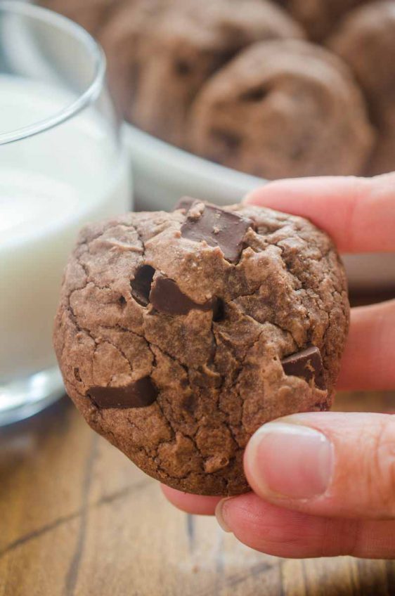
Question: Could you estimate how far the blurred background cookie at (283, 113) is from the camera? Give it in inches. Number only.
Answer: 12.5

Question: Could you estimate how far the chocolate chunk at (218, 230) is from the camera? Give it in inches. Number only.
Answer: 8.8

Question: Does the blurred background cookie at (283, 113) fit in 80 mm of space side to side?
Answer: yes

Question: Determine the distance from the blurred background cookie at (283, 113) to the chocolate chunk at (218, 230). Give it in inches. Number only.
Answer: 4.1

